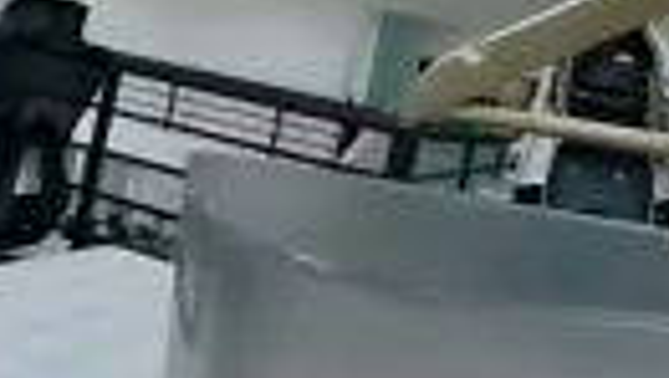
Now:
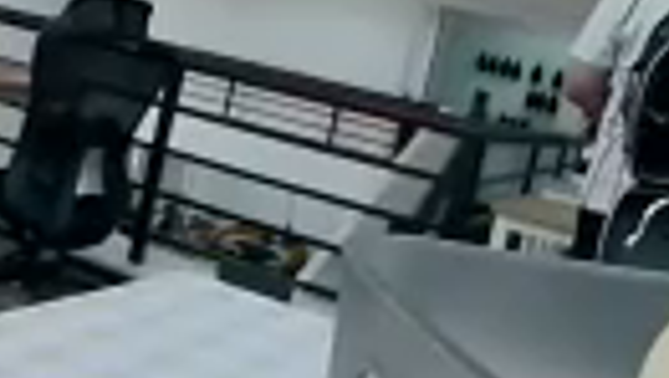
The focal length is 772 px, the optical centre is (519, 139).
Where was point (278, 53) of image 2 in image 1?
[216, 58]
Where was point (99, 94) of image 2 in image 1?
[37, 97]
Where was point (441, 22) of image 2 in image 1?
[381, 26]
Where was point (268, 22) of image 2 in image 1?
[206, 28]
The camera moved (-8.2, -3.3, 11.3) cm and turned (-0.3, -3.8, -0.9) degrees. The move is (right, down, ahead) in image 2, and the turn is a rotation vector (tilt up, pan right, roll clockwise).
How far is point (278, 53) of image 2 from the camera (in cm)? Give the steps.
Match in image 1: (216, 58)
Lens distortion: too large to triangulate
Depth by eye ≈ 579.1 cm
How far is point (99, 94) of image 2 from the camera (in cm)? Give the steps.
Match in image 1: (37, 97)
Lens distortion: too large to triangulate
Depth by eye ≈ 245.9 cm
